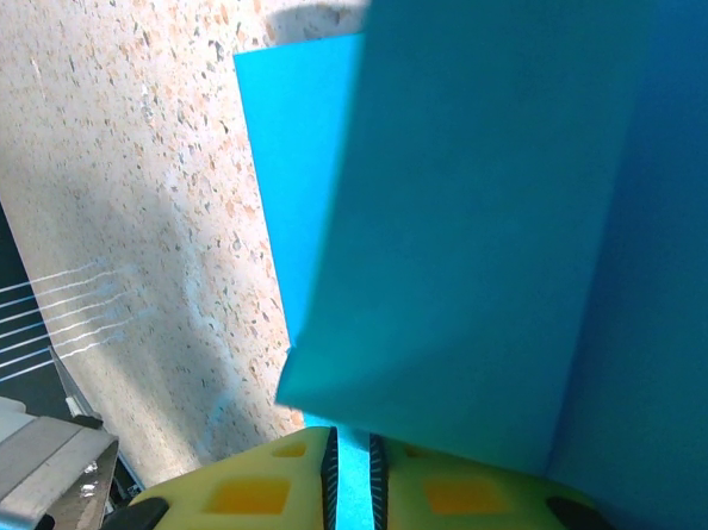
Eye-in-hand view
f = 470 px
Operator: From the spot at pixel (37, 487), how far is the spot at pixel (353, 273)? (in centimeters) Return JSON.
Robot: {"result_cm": 9.1}
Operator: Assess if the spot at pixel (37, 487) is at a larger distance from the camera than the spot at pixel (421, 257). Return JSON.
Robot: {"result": true}
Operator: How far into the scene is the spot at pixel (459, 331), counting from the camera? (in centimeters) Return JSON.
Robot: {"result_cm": 6.4}
